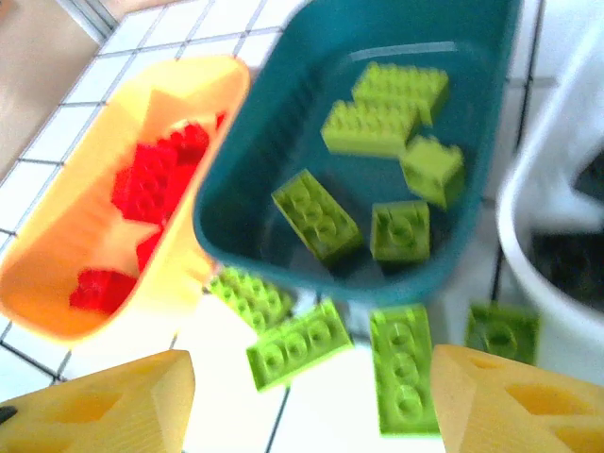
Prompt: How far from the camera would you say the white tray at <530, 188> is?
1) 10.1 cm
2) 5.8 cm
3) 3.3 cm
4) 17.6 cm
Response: 4

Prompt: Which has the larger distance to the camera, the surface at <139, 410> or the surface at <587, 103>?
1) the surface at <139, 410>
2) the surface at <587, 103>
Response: 2

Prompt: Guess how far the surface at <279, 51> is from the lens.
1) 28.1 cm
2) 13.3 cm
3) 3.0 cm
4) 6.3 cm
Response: 1

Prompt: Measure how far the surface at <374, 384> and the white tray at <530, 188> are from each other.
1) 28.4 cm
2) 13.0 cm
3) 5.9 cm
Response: 2

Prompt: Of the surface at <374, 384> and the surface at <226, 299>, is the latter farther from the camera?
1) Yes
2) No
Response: 1

